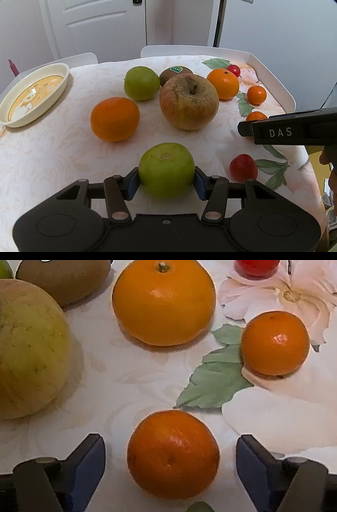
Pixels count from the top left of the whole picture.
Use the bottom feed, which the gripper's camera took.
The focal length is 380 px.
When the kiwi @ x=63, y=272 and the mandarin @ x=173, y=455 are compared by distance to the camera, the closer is the mandarin.
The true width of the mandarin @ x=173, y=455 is 3.9 cm.
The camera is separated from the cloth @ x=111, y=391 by 20.6 cm.
